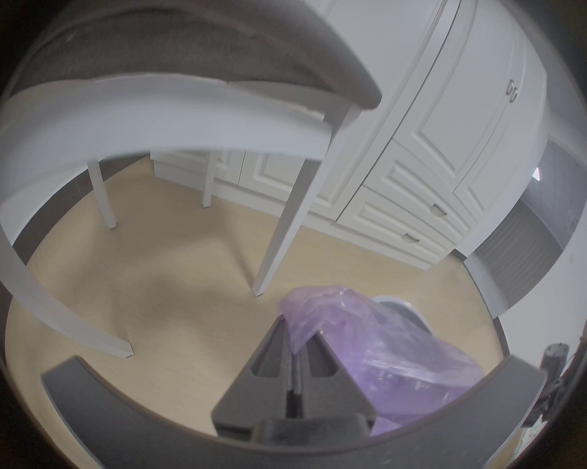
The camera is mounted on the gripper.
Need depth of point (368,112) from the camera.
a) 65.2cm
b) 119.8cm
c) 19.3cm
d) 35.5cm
d)
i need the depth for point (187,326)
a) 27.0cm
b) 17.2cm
a)
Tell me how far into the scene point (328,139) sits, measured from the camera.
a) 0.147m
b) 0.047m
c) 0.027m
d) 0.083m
a)
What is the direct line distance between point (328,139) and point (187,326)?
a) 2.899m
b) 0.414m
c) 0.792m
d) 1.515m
b)
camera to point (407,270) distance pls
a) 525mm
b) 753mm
b)
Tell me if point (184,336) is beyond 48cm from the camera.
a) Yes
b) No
b)
